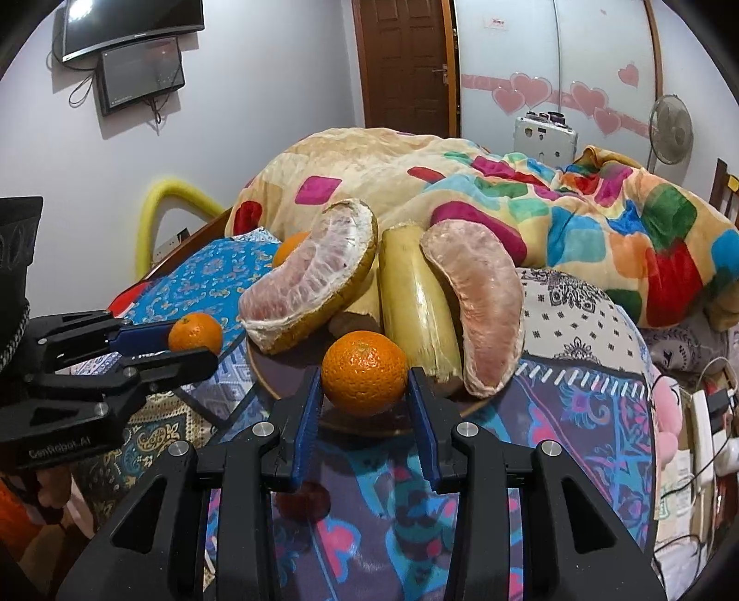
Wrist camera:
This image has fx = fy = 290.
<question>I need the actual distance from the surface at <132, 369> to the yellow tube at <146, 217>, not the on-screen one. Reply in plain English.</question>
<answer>Straight line: 1214 mm.</answer>
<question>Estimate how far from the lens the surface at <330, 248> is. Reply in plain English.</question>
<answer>That's 169 mm.</answer>
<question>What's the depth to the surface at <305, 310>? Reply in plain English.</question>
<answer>The surface at <305, 310> sits about 161 mm away.</answer>
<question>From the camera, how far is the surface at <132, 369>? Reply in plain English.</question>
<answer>The camera is 95 mm from the surface at <132, 369>.</answer>
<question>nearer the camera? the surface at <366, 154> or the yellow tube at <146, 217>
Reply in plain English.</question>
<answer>the surface at <366, 154></answer>
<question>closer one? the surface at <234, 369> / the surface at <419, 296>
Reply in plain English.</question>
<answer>It looks like the surface at <419, 296> is nearer.</answer>
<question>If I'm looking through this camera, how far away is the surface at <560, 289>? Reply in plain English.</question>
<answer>The surface at <560, 289> sits about 205 mm away.</answer>
